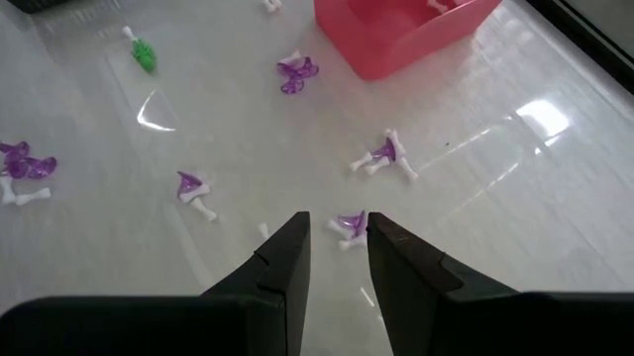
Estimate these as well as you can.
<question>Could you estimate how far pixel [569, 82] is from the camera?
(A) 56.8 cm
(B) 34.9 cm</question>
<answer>B</answer>
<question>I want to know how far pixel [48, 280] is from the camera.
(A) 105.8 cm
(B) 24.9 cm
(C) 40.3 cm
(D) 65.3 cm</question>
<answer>B</answer>
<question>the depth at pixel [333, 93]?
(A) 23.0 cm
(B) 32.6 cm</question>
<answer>B</answer>
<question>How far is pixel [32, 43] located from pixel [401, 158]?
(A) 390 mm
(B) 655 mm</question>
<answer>A</answer>
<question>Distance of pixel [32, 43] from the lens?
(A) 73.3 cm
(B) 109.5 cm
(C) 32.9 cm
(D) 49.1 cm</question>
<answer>C</answer>
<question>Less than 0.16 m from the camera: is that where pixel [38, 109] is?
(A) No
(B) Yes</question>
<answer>A</answer>
